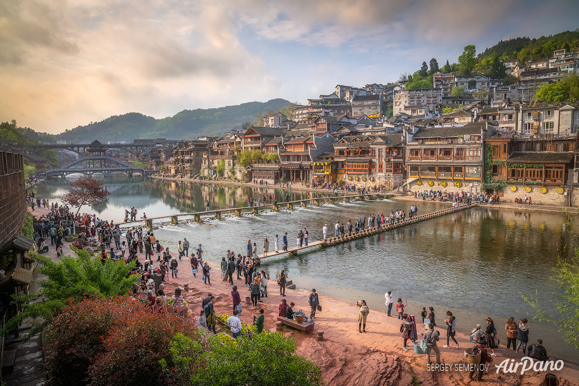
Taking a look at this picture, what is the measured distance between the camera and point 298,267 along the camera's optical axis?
24828mm

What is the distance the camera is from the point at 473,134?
5447 cm

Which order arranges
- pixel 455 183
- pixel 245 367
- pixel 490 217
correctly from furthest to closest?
1. pixel 455 183
2. pixel 490 217
3. pixel 245 367

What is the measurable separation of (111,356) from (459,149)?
5948 cm

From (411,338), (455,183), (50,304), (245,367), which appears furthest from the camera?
(455,183)

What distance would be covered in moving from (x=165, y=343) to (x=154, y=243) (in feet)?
77.4

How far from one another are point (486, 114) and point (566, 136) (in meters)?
23.0

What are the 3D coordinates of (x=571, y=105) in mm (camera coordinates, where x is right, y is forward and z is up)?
(43914, 53375, 13668)

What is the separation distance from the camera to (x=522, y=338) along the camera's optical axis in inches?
504

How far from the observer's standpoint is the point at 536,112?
56.0 metres

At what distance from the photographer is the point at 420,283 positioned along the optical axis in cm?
2112

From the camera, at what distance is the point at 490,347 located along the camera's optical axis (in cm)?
1298

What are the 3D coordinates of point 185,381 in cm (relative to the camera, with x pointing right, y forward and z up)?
(-218, 719, -397)

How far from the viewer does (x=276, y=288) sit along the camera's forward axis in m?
19.5

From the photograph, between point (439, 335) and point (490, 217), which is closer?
point (439, 335)

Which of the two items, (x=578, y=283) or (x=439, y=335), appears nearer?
(x=578, y=283)

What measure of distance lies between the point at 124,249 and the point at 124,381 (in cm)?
2351

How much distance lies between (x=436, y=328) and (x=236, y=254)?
1730 centimetres

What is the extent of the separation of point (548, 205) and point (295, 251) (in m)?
39.1

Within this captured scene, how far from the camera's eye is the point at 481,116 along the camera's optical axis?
69.9 meters

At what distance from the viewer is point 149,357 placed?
7340 mm

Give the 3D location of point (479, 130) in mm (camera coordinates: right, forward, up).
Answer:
(29796, 53719, 9783)

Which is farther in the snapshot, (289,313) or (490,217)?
(490,217)
